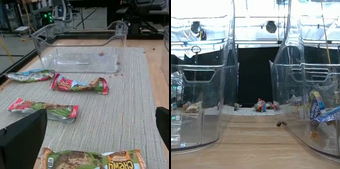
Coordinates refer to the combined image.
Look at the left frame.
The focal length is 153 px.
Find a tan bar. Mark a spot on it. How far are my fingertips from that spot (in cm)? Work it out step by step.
Where the fingertips would meet: at (100, 112), depth ≈ 11.0 cm
Tan bar: at (89, 159), depth ≈ 19.8 cm
Ahead = object depth - fingertip depth = 19.8 - 11.0 = 8.8 cm
Right of the fingertips ≈ -0.5 cm
Down from the fingertips ≈ 7.7 cm
Total distance = √(ahead² + right² + down²) = √(8.8² + (-0.5)² + 7.7²) = 11.7 cm
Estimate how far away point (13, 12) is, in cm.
432.5
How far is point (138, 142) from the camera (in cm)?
23.6
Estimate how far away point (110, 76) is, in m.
0.414
